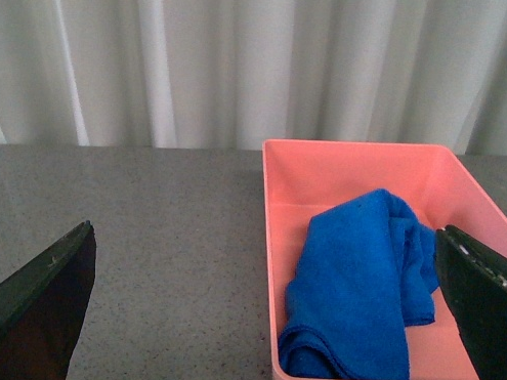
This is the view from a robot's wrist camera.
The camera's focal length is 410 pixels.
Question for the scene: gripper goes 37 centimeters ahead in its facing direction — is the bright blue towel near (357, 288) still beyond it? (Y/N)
N
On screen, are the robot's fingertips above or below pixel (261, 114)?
below
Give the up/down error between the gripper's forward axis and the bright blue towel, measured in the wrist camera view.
down by 24.5 centimeters
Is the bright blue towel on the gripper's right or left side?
right
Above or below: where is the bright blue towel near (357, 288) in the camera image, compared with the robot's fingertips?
below
